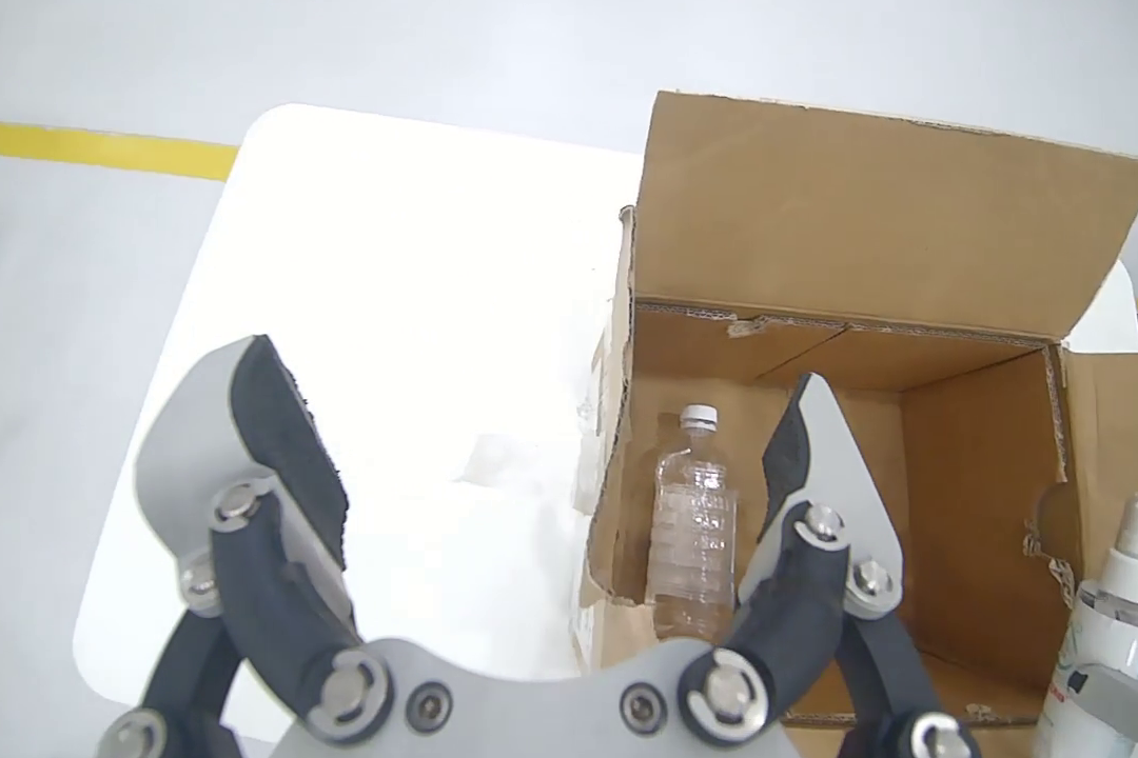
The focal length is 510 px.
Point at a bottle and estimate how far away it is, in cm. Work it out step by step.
Pixel: (688, 593)
Edges: (653, 521), (734, 524)
Span in the image = sqrt((734 - 653)^2 + (524 - 521)^2) = 81 px
Physical span: about 6.2 cm
Distance from the camera = focal length * physical span / span in the image = 510 * 6.2 / 81 = 39.0 cm
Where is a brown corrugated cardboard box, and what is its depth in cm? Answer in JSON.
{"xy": [918, 265], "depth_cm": 29.8}
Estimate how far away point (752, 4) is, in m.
1.362
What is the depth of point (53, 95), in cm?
123.8
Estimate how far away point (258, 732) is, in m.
0.388
